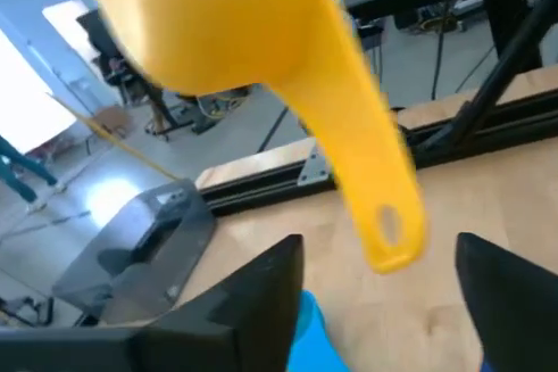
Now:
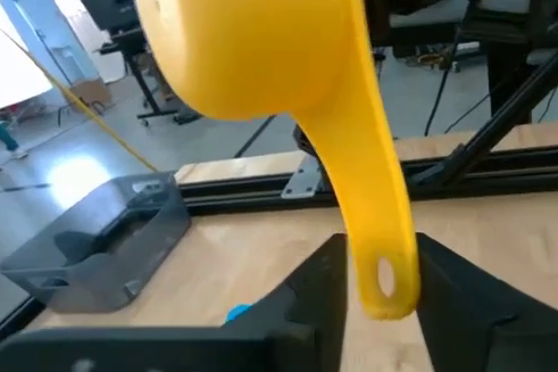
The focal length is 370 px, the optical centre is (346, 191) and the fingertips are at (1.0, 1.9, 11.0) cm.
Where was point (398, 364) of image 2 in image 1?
[429, 328]
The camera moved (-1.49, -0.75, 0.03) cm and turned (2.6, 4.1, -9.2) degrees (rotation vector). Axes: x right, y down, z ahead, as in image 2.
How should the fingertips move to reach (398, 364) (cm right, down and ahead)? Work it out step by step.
Match in image 1: (429, 328)
Lens distortion: small
With the camera's turn undone = (429, 328) rotated by (-2.6, -4.1, 9.2) degrees = (379, 355)
Parallax in x = 379 − 398 = -19 px
Pixels from centre = 379 − 346 = 33 px
Depth = (focal length × move right − pixels from centre × move ahead) ÷ parallax = (370 × (-1.49) − 33 × 0.03) ÷ (-19) = (-551.3 − 0.99) ÷ (-19) = -552.29 ÷ (-19) = 29.1 cm
Right of the camera = (x − centre x) × depth ÷ focal length = (398 − 346) × 29.1 ÷ 370 = 4.1 cm
Down from the camera = (y − centre y) × depth ÷ focal length = (364 − 191) × 29.1 ÷ 370 = 13.6 cm
From the fingertips = (right, down, depth) − fingertips = (4.1, 13.6, 29.1) − (1.0, 1.9, 11.0) = (3.1, 11.7, 18.1) cm
Between the fingers? no
